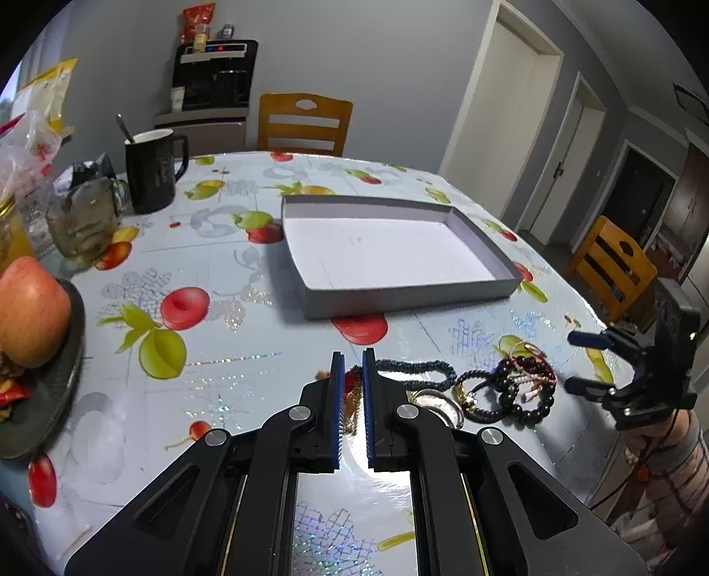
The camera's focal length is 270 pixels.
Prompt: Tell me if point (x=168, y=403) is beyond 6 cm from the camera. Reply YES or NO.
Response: YES

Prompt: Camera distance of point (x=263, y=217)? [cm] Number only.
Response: 35.5

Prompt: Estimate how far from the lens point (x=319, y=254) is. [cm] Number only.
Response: 31.3

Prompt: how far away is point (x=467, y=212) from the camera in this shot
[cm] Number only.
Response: 55.9

